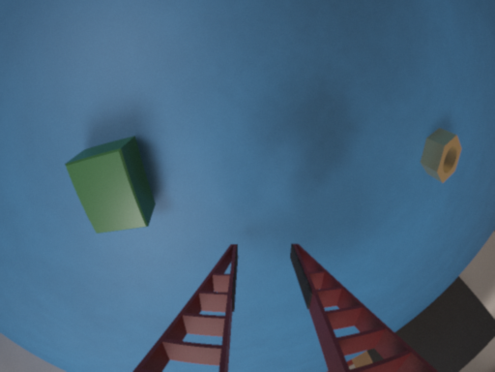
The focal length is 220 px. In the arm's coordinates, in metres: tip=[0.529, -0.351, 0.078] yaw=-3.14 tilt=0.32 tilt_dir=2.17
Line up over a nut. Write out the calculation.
Nut: at (438, 152)
Where the gripper would land: (254, 223)
Error right in the picture ≈ 0.146 m
Error up in the picture ≈ 0.053 m
Picture right, in the arm's axes = (cos(yaw), sin(yaw)) = (cos(-3.14), sin(-3.14)) = (-1.000, -0.002)
Picture up, in the arm's axes = (-sin(yaw), cos(yaw)) = (0.002, -1.000)
Move = error right · picture right + error up · picture up = 0.146 · (-1.000, -0.002) + 0.053 · (0.002, -1.000) = (-0.146, -0.053) m
Target = tip + move = (0.529, -0.351) + (-0.146, -0.053) = (0.383, -0.404) m
Distance to move = √((-0.146)² + (-0.053)²) = 0.155 m
Lined up before moving (within 0.02 m)? 0.155 ≥ 0.02, so no
